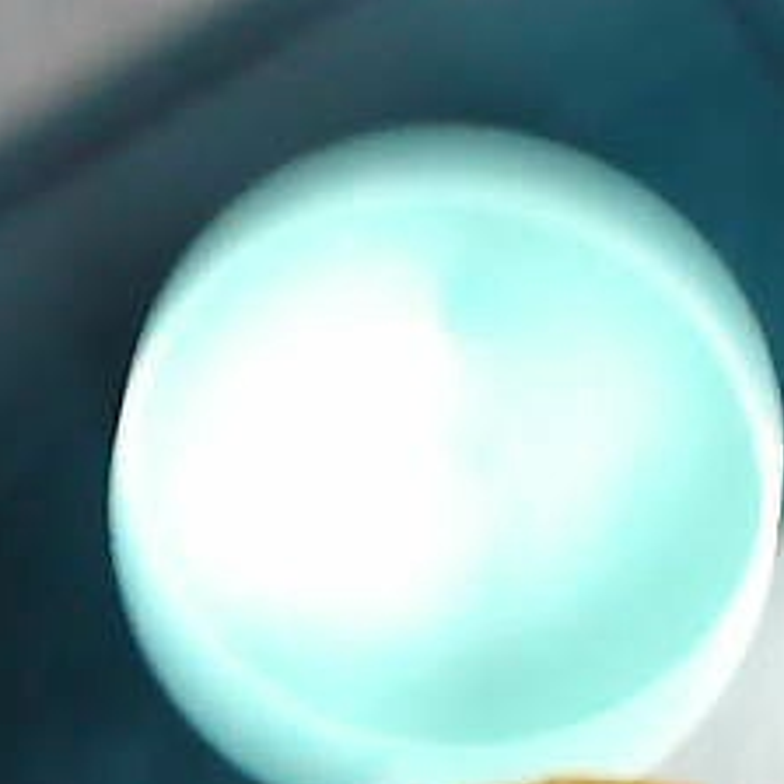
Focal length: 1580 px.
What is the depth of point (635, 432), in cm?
32.7
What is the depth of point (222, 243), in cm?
34.2
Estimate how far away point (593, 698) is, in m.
0.32
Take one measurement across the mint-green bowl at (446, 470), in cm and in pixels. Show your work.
Real size ≈ 12.8 cm
Opposite edges: (110, 511), (779, 412)
Apparent size = sqrt((779 - 110)^2 + (511 - 412)^2) = 676 px
